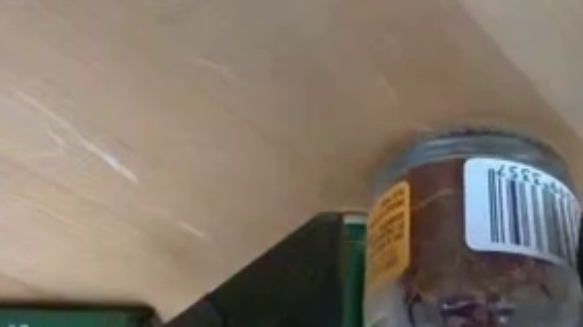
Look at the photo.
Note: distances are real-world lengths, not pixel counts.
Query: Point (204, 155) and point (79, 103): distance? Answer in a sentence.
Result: I get 1.0 in.
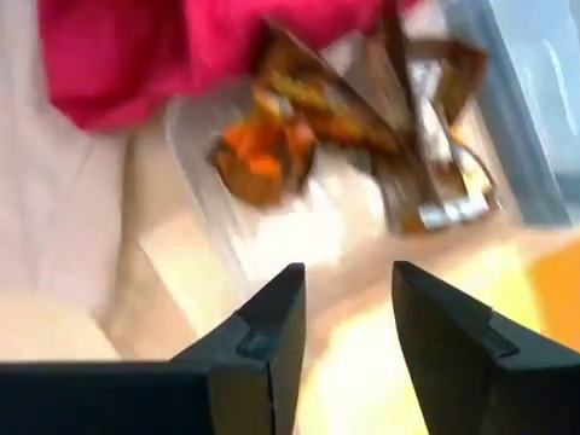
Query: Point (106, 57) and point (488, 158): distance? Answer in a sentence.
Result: I get 9.4 in.
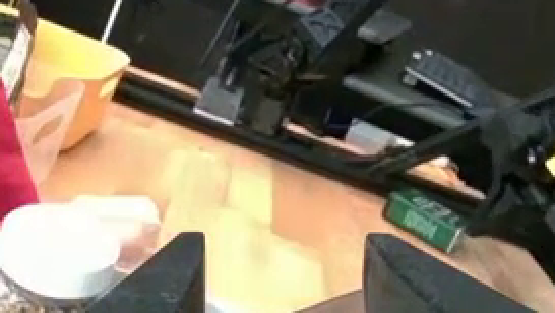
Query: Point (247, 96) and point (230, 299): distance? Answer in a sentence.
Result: I get 14.7 in.
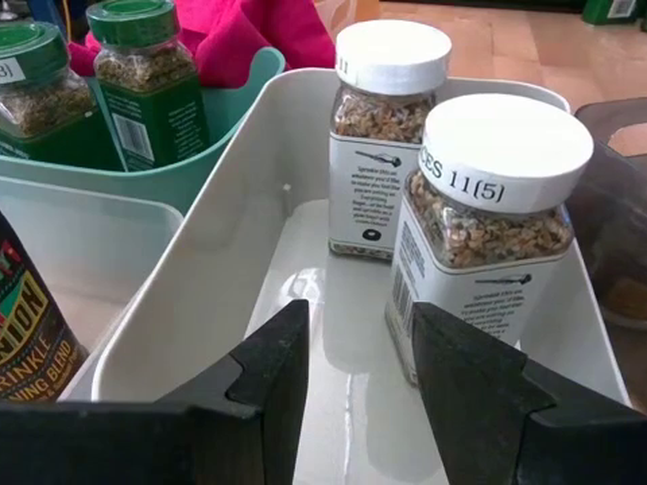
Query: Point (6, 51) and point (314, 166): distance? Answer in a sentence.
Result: I get 6.1 in.
